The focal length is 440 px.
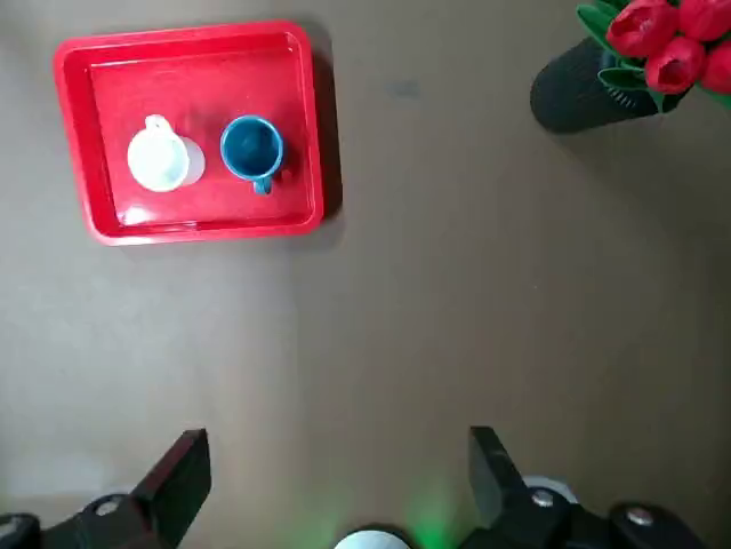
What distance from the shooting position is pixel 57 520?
0.742 m

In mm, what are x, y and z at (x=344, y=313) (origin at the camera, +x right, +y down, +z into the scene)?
(-33, 54, 643)

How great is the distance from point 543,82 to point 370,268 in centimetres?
31.8

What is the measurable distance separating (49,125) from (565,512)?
2.444 ft

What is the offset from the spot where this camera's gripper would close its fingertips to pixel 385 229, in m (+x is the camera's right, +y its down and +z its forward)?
(0.034, -0.120, 0.458)

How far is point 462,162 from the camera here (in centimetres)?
59.0

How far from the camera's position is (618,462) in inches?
26.64

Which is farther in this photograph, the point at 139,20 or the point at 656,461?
the point at 656,461

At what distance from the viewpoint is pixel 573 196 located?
59.3 centimetres

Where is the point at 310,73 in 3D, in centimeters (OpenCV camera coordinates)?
(-7.0, -25.0, 54.4)

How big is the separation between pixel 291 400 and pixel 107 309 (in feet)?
1.008

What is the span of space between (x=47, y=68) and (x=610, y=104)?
2.250 ft

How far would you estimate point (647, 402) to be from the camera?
2.142ft

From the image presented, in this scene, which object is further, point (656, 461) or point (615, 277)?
point (656, 461)

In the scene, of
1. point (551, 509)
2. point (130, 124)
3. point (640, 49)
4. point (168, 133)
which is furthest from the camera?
point (130, 124)

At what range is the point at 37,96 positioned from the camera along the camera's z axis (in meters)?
0.595

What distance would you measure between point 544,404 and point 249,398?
447 millimetres

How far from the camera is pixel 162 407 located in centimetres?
68.8

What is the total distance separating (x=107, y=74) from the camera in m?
0.583

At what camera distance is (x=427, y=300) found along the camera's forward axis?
63.3 centimetres

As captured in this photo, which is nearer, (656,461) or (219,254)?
(219,254)

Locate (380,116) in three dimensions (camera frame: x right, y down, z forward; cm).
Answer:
(1.8, -21.1, 58.2)

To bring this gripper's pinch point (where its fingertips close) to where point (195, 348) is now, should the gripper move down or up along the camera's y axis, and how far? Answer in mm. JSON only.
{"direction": "down", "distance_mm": 53}

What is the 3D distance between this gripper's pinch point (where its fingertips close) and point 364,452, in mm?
579

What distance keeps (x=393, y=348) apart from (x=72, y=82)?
0.556m

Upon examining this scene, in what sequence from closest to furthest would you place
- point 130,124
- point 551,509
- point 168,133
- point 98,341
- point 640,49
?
point 551,509
point 640,49
point 168,133
point 130,124
point 98,341

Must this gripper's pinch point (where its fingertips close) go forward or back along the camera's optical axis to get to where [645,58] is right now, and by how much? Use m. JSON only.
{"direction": "forward", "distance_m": 0.156}
